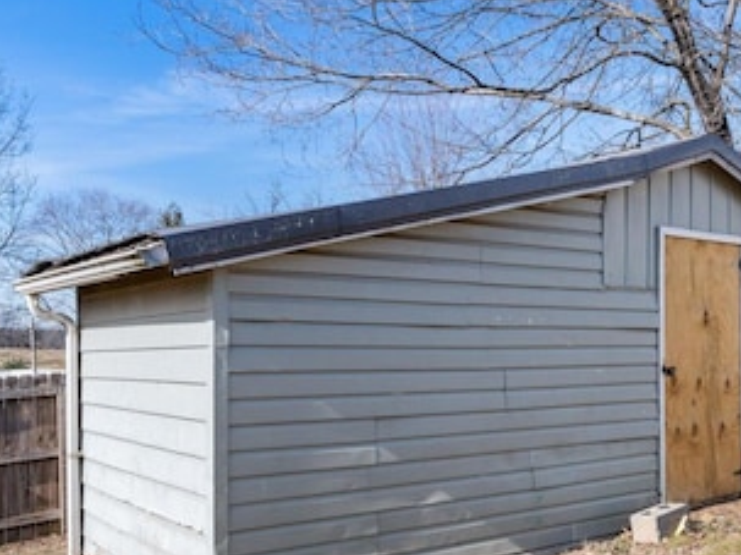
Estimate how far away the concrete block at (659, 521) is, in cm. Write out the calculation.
Opposite edges: (630, 533), (689, 513)
Real size ≈ 40.6 cm
Apparent size = √((689 - 630)² + (533 - 513)²) = 62 px
Focal length ≈ 830 px
Depth = focal length × real size / apparent size = 830 × 40.6 / 62 = 543.5 cm
